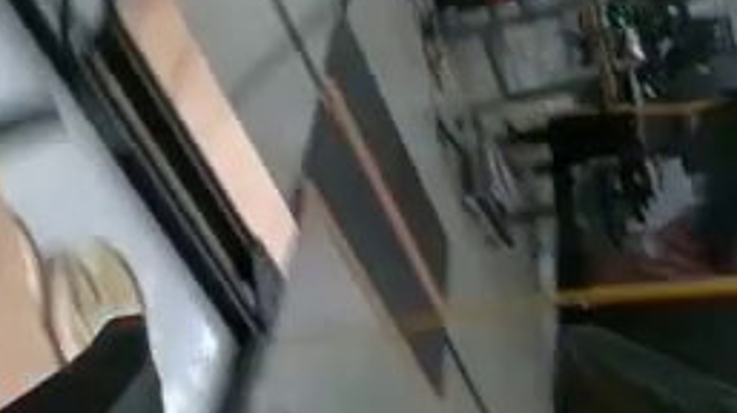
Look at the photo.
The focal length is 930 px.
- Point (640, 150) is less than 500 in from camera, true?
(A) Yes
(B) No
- (A)
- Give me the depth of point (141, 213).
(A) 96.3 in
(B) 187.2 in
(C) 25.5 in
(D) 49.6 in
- (C)
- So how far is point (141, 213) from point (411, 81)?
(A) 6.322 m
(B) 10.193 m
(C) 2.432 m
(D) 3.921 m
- (D)
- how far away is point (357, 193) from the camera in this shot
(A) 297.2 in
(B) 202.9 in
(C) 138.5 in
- (C)
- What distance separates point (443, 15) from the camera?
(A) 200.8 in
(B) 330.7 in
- (A)
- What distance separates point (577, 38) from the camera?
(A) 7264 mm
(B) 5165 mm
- (B)
